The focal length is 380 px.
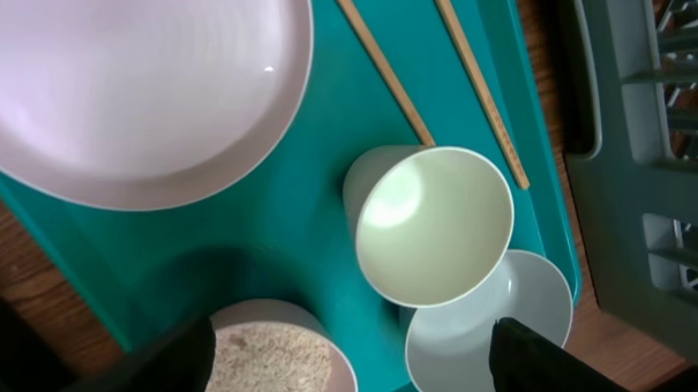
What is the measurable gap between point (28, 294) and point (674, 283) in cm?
40.8

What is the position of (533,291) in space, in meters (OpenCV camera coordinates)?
(0.133, 0.068, 0.265)

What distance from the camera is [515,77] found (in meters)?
0.239

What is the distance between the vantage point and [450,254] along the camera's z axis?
200mm

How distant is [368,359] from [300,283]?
0.085 metres

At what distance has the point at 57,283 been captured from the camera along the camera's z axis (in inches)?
8.95

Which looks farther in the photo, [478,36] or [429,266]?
[478,36]

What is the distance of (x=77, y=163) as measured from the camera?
20.5 cm

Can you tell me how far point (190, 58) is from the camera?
0.674 ft

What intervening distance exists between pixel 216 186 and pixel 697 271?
301mm

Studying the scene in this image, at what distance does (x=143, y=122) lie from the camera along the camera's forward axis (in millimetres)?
208

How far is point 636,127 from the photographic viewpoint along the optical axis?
213 mm

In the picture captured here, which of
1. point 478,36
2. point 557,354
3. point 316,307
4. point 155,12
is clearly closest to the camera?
point 557,354

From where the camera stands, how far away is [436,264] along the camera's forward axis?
0.654 ft

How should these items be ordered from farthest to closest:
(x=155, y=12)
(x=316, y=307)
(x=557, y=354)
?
(x=316, y=307)
(x=155, y=12)
(x=557, y=354)

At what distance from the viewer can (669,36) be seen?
0.185 m

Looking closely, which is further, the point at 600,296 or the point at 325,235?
the point at 600,296

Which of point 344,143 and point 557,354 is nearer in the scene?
point 557,354

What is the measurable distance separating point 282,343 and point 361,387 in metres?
0.083

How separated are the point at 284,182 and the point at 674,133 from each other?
0.282m

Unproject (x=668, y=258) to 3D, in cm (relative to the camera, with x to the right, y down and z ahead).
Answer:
(20.2, 4.0, 23.1)

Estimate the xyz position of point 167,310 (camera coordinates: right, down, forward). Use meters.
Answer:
(-0.117, 0.075, 0.242)

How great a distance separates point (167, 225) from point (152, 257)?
0.076ft
